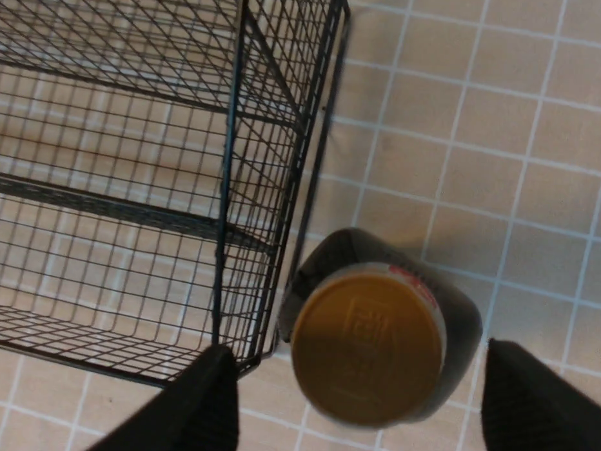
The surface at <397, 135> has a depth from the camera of 15 in.
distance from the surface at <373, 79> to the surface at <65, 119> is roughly 8 in
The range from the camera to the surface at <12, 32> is 17 in.
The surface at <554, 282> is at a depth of 14 in.
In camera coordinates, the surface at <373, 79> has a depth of 15 in.
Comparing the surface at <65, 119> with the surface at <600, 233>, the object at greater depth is the surface at <65, 119>.
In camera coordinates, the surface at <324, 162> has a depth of 15 in.
